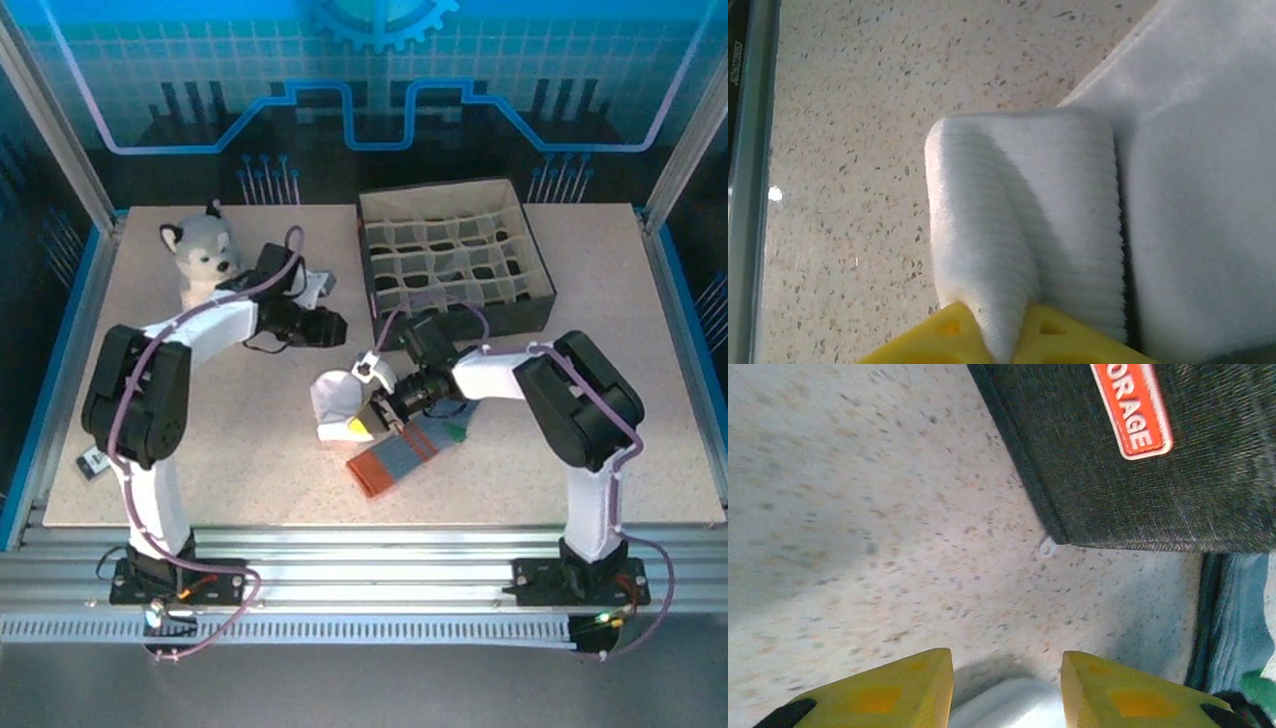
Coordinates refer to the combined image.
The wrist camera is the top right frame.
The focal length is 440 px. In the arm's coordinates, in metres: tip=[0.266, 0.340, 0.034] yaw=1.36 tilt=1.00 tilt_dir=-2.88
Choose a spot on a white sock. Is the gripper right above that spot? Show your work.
White sock: at (1201, 166)
Where the gripper would land: (1063, 335)
Gap right in the picture ≈ 0.040 m
Gap up in the picture ≈ 0.035 m
Picture right, in the arm's axes = (cos(yaw), sin(yaw)) = (cos(1.36), sin(1.36)) = (0.209, 0.978)
Picture up, in the arm's axes = (-sin(yaw), cos(yaw)) = (-0.978, 0.209)
Move = gap right × picture right + gap up × picture up = 0.040 × (0.209, 0.978) + 0.035 × (-0.978, 0.209) = (-0.026, 0.046) m
New position = tip + move = (0.266, 0.340) + (-0.026, 0.046) = (0.240, 0.386) m
Length of the move = √((-0.026)² + 0.046²) = 0.053 m
Lined up (within 0.02 m)? 0.053 ≥ 0.02, so no
